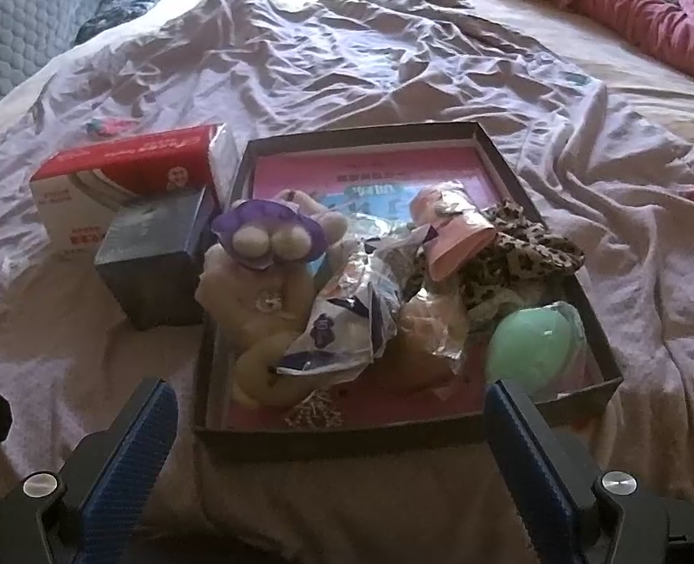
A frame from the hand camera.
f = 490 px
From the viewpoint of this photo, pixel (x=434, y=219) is 291 millimeters away.
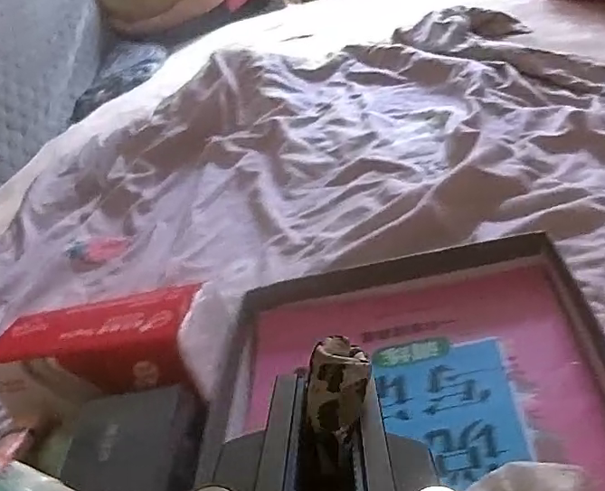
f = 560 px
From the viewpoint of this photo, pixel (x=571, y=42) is 790 millimeters away.
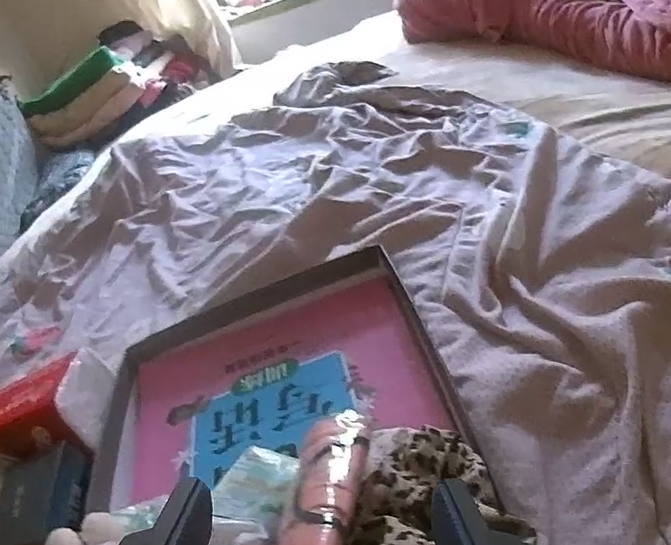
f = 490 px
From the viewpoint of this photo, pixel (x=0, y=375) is 522 millimeters away.
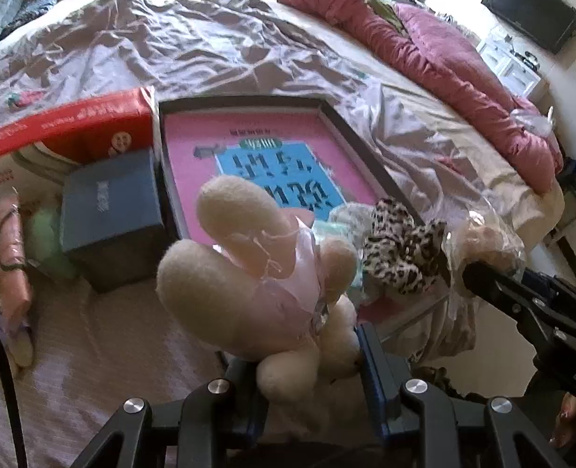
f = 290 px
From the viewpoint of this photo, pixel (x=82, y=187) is 167 millimeters away.
